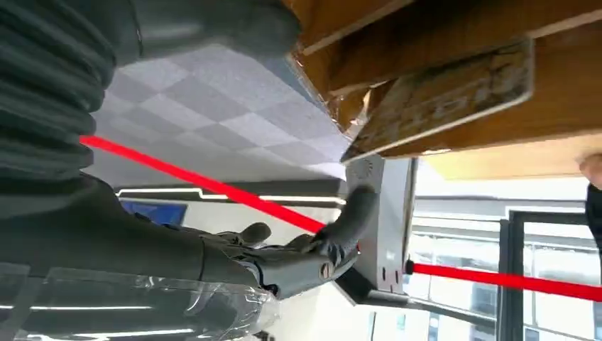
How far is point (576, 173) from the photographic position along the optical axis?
0.431 metres

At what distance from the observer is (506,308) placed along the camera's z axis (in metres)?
2.742

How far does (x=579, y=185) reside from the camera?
2.246 metres

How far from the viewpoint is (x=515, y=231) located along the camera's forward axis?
117.78 inches

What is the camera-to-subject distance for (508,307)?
2.740 metres

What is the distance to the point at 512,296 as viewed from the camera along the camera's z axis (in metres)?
2.769
